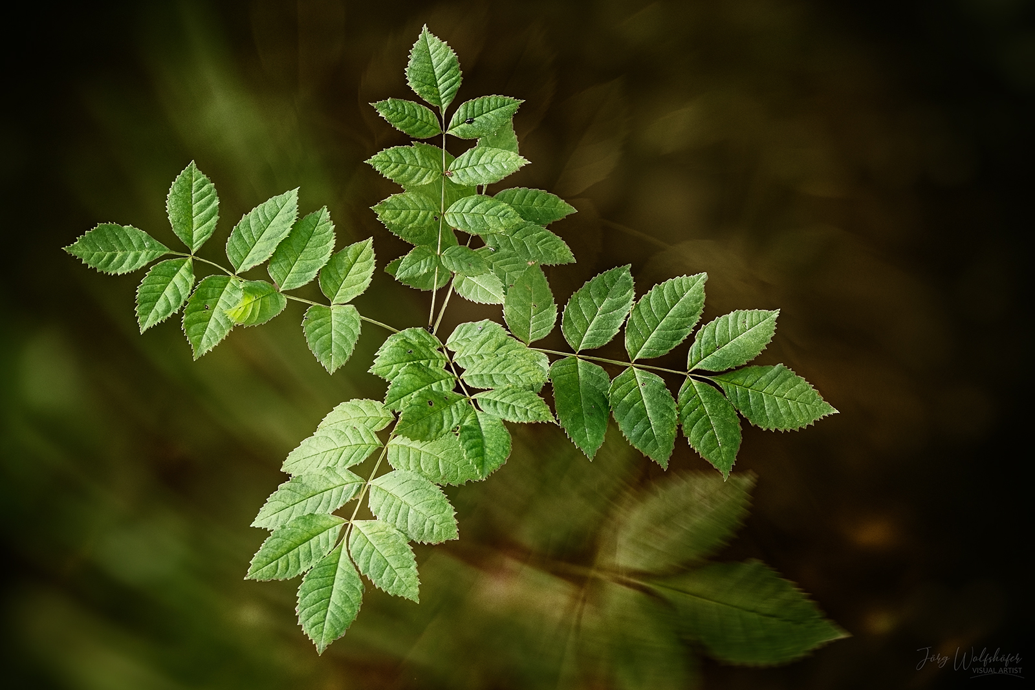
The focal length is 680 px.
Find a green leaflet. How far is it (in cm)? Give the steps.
Position in the image: (746, 612)
Endpoints: (651, 584), (843, 636)
Span in the image = sqrt((843 - 651)**2 + (636 - 584)**2) = 199 px
True span ~ 6.0 cm
Depth = focal length * true span / span in the image = 680 * 6.0 / 199 = 20.5 cm
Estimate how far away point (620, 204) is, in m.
0.23
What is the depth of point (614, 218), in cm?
22.5
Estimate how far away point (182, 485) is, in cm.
21.1
